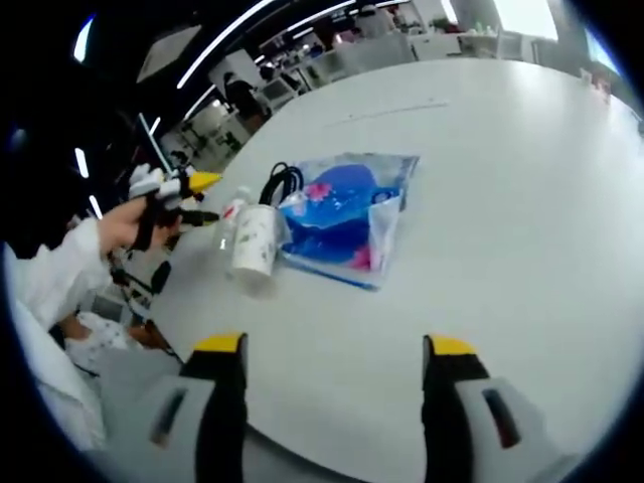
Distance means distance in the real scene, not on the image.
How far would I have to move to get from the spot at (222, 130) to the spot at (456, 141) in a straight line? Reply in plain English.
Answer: From the spot at (222, 130) to the spot at (456, 141) it is 4.703 m.
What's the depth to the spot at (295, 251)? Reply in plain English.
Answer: The distance between the camera and the spot at (295, 251) comes out to 0.253 m.
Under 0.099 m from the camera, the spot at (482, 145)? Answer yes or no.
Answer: no
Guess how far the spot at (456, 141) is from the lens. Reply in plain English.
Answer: The camera sees the spot at (456, 141) at a depth of 0.248 m.
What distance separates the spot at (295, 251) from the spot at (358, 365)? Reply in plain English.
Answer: The vector from the spot at (295, 251) to the spot at (358, 365) has a length of 0.150 m.
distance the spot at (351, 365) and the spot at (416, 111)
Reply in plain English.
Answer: The straight-line distance between the spot at (351, 365) and the spot at (416, 111) is 0.447 m.
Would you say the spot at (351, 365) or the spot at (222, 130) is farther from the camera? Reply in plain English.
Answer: In this photo, of the spot at (351, 365) and the spot at (222, 130), the more distant one is the spot at (222, 130).
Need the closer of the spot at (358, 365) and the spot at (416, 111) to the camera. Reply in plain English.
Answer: Depth-wise, of the spot at (358, 365) and the spot at (416, 111), the nearer is the spot at (358, 365).
